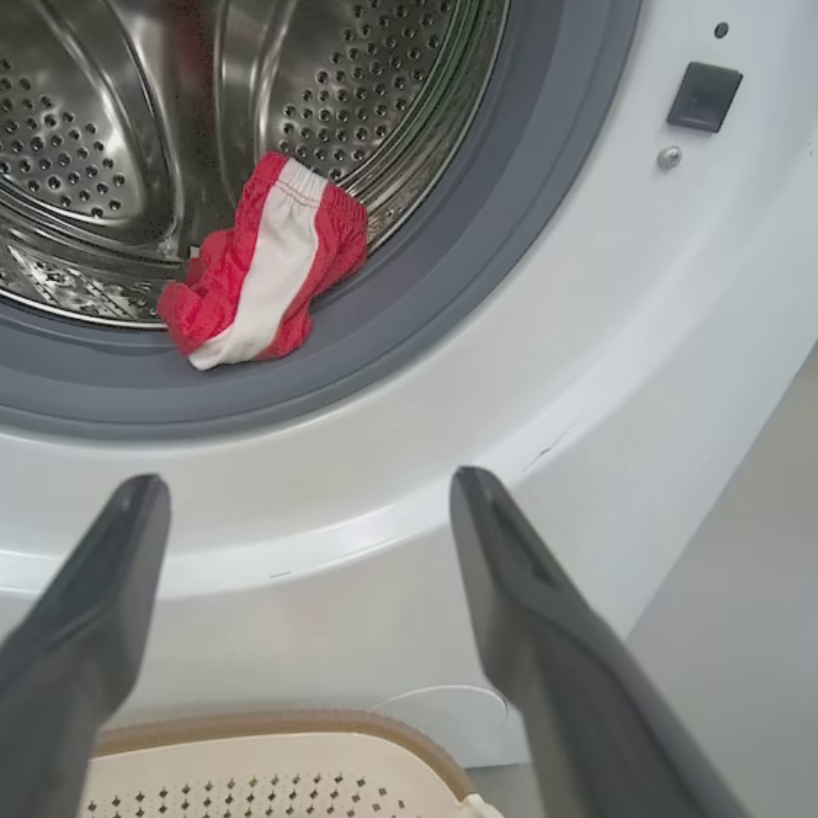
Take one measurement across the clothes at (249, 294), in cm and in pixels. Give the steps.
Physical span ≈ 10.5 cm
Endpoints: (196, 367), (332, 183)
Span in pixels = √((332 - 196)² + (367 - 183)²) = 229 px
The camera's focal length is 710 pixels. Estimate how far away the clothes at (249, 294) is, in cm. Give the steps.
Distance = focal length × physical span / span in pixels = 710 × 10.5 / 229 = 32.6 cm
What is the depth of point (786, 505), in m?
0.87
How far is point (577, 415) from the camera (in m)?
0.31
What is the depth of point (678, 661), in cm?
64.6
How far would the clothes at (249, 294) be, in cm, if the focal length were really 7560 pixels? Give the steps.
Distance = focal length × physical span / span in pixels = 7560 × 10.5 / 229 = 346.6 cm
